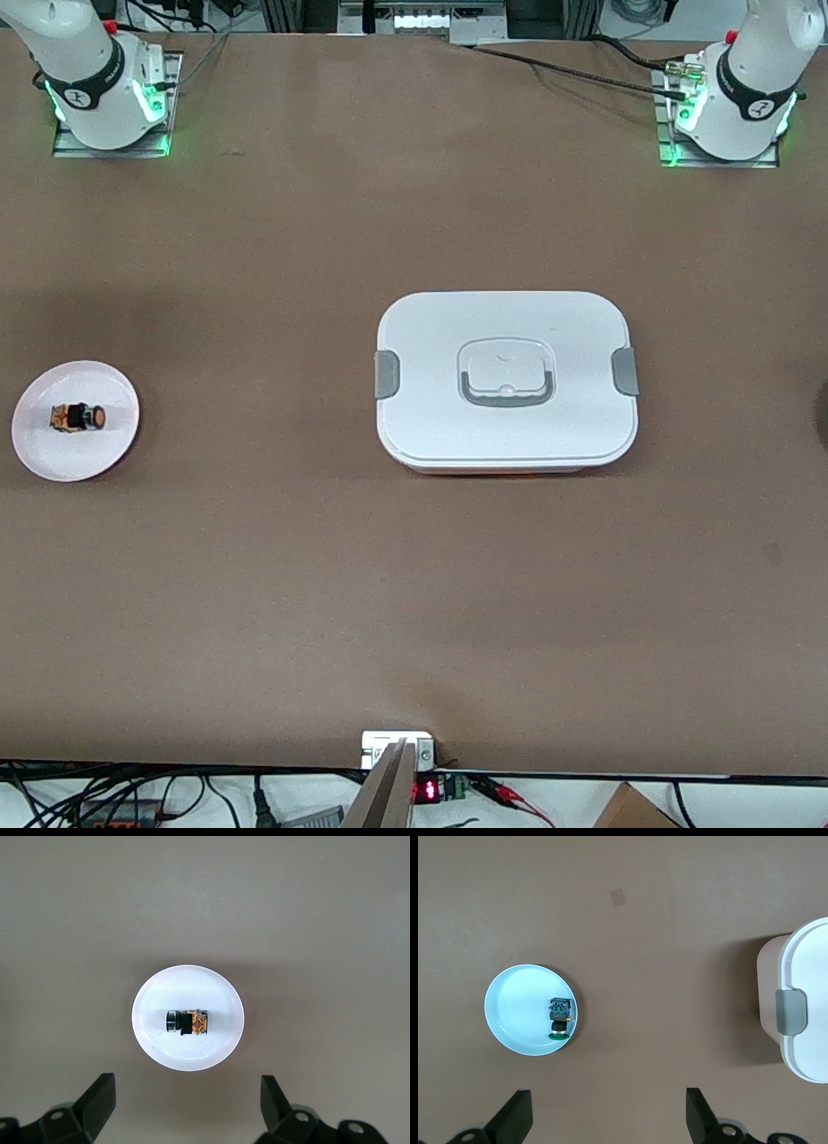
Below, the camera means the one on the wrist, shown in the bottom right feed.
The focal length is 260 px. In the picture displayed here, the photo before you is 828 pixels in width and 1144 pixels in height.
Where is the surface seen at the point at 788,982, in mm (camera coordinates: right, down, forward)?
(226, -11, 351)

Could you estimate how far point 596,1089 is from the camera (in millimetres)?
556

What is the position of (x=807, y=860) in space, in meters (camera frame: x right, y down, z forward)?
(0.326, -0.229, 0.459)

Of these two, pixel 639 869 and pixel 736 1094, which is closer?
pixel 639 869

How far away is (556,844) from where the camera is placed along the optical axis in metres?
0.48

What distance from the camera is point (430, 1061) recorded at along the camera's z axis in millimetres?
567

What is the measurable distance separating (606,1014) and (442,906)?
38.0 centimetres

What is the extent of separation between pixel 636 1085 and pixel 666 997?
19.9 cm

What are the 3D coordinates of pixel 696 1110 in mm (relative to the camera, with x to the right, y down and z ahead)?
(35, 58, 123)

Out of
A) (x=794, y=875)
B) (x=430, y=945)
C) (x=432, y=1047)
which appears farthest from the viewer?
(x=432, y=1047)

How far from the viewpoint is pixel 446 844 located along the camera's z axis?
0.49m

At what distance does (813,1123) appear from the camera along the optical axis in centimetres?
54.2

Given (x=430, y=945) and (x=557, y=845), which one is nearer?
(x=557, y=845)

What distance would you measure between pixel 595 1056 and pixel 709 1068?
239 mm

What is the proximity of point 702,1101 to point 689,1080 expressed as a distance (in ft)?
1.46

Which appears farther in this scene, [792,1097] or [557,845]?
[792,1097]

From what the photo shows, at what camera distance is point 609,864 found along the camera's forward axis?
47.9 cm

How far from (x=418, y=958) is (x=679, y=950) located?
20.54 inches

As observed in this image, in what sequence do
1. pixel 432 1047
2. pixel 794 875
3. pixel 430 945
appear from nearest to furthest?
pixel 794 875
pixel 430 945
pixel 432 1047

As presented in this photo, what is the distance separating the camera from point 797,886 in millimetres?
467

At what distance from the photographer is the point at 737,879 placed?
0.47 meters

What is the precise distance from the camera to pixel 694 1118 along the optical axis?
128 millimetres

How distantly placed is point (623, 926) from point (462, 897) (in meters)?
0.32
